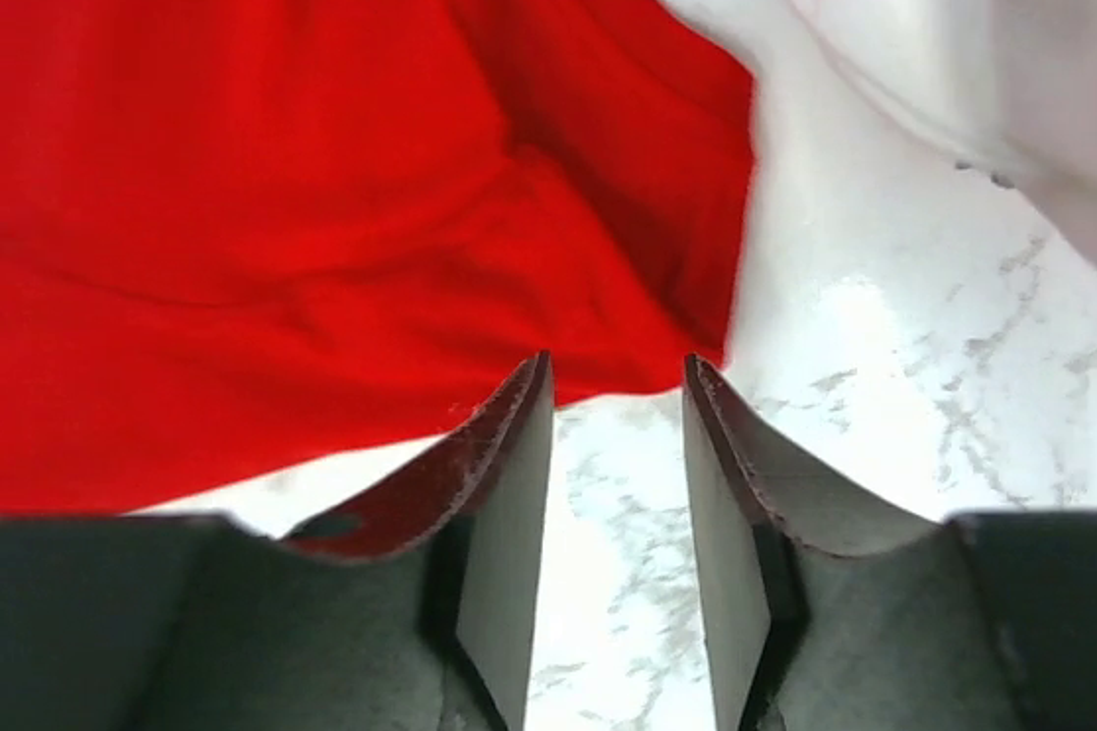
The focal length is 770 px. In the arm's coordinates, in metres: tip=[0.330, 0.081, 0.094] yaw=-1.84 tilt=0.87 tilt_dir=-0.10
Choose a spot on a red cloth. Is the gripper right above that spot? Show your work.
Red cloth: pixel (360, 136)
Spot straight below the gripper: (668, 339)
Gap right in the picture ≈ -0.096 m
Gap up in the picture ≈ 0.062 m
Picture right, in the arm's axes = (cos(yaw), sin(yaw)) = (cos(-1.84), sin(-1.84)) = (-0.266, -0.964)
Picture up, in the arm's axes = (-sin(yaw), cos(yaw)) = (0.964, -0.266)
Move = gap right * picture right + gap up * picture up = -0.096 * (-0.266, -0.964) + 0.062 * (0.964, -0.266) = (0.085, 0.076) m
Goal = tip + move = (0.330, 0.081) + (0.085, 0.076) = (0.415, 0.157) m
Length of the move = sqrt(0.085^2 + 0.076^2) = 0.114 m
Lined up (within 0.02 m)? 0.114 >= 0.02, so no
